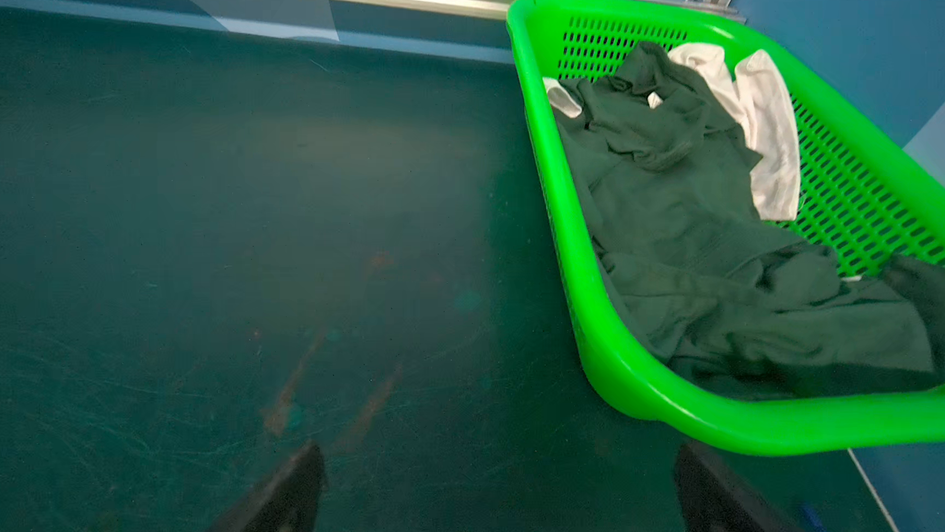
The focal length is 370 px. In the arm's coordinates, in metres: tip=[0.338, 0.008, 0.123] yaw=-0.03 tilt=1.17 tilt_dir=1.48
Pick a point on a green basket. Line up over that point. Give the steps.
Green basket: pixel (760, 432)
Where the gripper would land: (459, 523)
Gap right in the picture ≈ 0.105 m
Gap up in the picture ≈ 0.017 m
Picture right, in the arm's axes = (cos(yaw), sin(yaw)) = (cos(-0.03), sin(-0.03)) = (1.000, -0.030)
Picture up, in the arm's axes = (-sin(yaw), cos(yaw)) = (0.030, 1.000)
Move = gap right × picture right + gap up × picture up = 0.105 × (1.000, -0.030) + 0.017 × (0.030, 1.000) = (0.106, 0.014) m
Goal = tip + move = (0.338, 0.008) + (0.106, 0.014) = (0.444, 0.022) m
Length of the move = √(0.106² + 0.014²) = 0.107 m
Lined up already (within 0.02 m)? 0.107 ≥ 0.02, so no
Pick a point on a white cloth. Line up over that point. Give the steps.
White cloth: pixel (770, 136)
Where the gripper would land: (459, 523)
Gap right in the picture ≈ 0.258 m
Gap up in the picture ≈ 0.260 m
Picture right, in the arm's axes = (cos(yaw), sin(yaw)) = (cos(-0.03), sin(-0.03)) = (1.000, -0.030)
Picture up, in the arm's axes = (-sin(yaw), cos(yaw)) = (0.030, 1.000)
Move = gap right × picture right + gap up × picture up = 0.258 × (1.000, -0.030) + 0.260 × (0.030, 1.000) = (0.266, 0.252) m
Goal = tip + move = (0.338, 0.008) + (0.266, 0.252) = (0.604, 0.260) m
Length of the move = √(0.266² + 0.252²) = 0.366 m
Lined up already (within 0.02 m)? 0.366 ≥ 0.02, so no
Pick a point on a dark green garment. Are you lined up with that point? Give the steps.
Dark green garment: pixel (704, 233)
Where the gripper would land: (459, 523)
Gap right in the picture ≈ 0.161 m
Gap up in the picture ≈ 0.152 m
Picture right, in the arm's axes = (cos(yaw), sin(yaw)) = (cos(-0.03), sin(-0.03)) = (1.000, -0.030)
Picture up, in the arm's axes = (-sin(yaw), cos(yaw)) = (0.030, 1.000)
Move = gap right × picture right + gap up × picture up = 0.161 × (1.000, -0.030) + 0.152 × (0.030, 1.000) = (0.166, 0.147) m
Goal = tip + move = (0.338, 0.008) + (0.166, 0.147) = (0.504, 0.155) m
Length of the move = √(0.166² + 0.147²) = 0.222 m
Lined up (within 0.02 m)? 0.222 ≥ 0.02, so no
